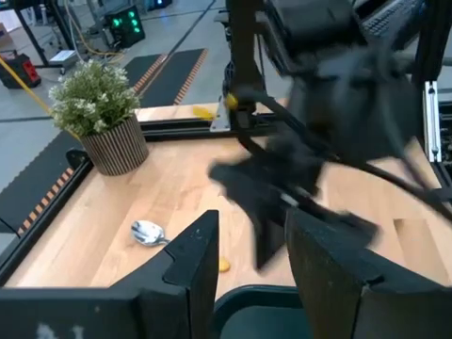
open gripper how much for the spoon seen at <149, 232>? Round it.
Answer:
Around 2 in across.
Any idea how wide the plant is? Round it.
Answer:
About 6 in.
